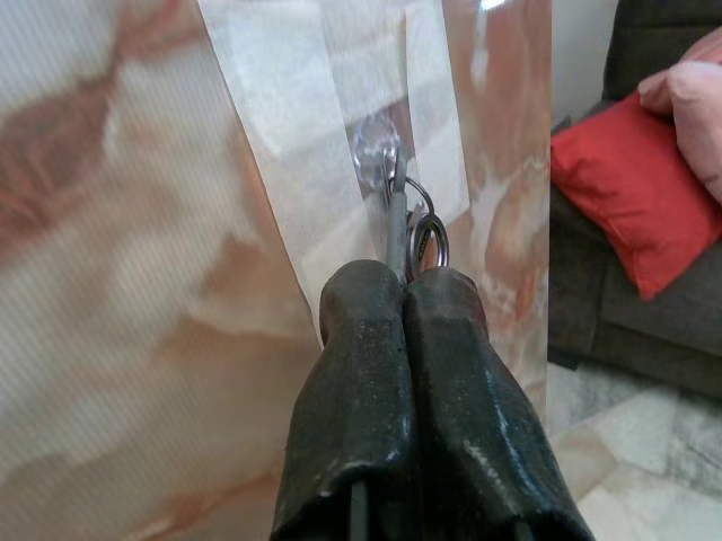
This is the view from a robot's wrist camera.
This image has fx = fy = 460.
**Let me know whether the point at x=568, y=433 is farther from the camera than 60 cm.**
yes

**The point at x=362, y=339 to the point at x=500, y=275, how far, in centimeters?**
20 cm

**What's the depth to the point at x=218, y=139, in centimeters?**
11 cm

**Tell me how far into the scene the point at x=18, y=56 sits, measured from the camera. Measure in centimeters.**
8 cm

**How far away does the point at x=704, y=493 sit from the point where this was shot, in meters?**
0.86 m

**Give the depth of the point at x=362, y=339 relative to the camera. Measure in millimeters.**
68 mm

